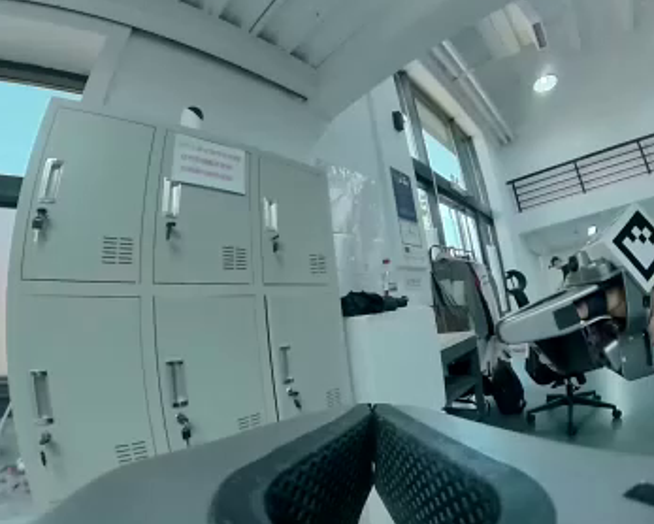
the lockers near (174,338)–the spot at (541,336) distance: 0.72 m
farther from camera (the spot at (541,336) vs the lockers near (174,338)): The lockers near (174,338)
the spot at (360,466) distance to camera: 0.09 m
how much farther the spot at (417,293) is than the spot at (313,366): 1.30 m
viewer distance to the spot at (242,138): 1.48 m
